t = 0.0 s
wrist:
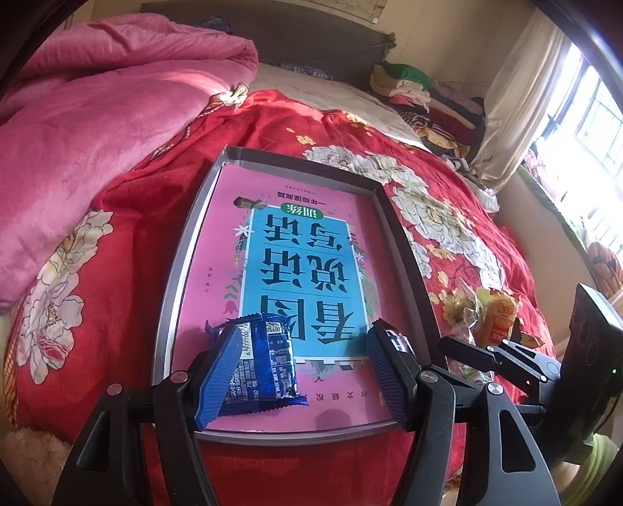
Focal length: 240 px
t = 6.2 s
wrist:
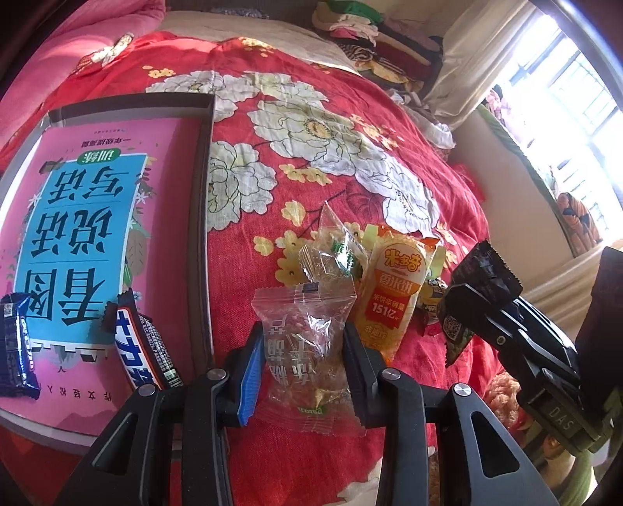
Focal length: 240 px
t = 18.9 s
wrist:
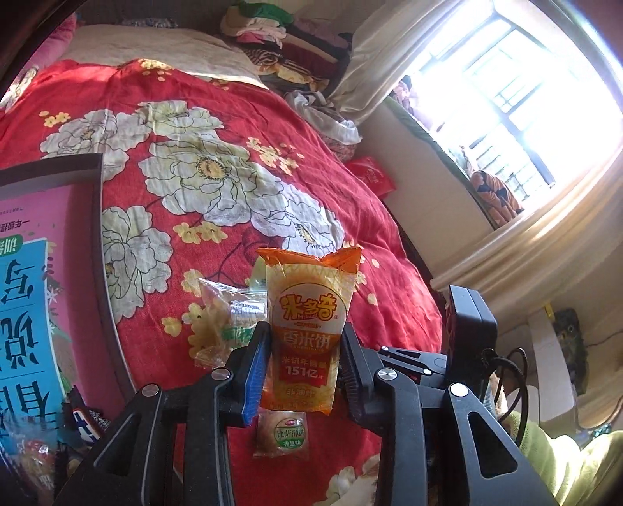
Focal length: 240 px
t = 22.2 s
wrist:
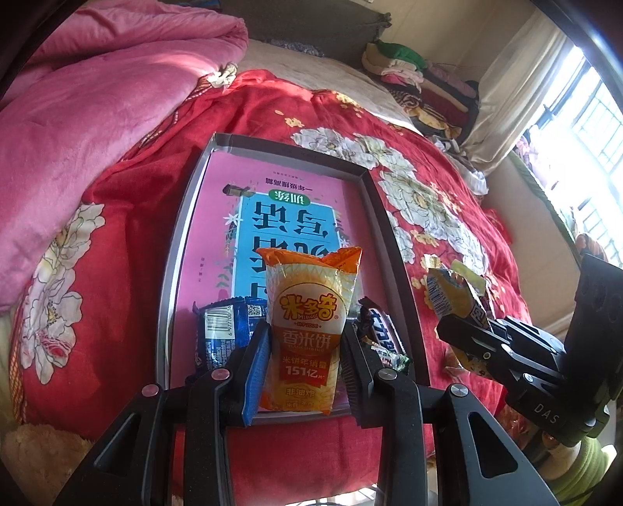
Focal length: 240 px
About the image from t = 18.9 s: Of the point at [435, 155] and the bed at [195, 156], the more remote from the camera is the point at [435, 155].
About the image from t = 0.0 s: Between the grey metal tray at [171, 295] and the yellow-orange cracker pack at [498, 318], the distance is 0.34 metres.
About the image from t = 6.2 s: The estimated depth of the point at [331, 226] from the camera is 0.17 metres.
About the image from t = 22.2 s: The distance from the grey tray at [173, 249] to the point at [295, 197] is 0.16 metres.
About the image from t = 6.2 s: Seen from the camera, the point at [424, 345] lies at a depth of 0.19 metres.
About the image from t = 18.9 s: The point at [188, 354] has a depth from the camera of 0.15 metres.
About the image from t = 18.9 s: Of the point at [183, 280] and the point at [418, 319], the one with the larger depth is the point at [418, 319].
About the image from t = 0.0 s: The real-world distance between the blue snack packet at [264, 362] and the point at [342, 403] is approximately 0.07 metres.
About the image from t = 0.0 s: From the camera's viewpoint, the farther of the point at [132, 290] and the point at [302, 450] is the point at [132, 290].
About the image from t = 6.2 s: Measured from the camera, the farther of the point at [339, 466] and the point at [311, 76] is the point at [311, 76].
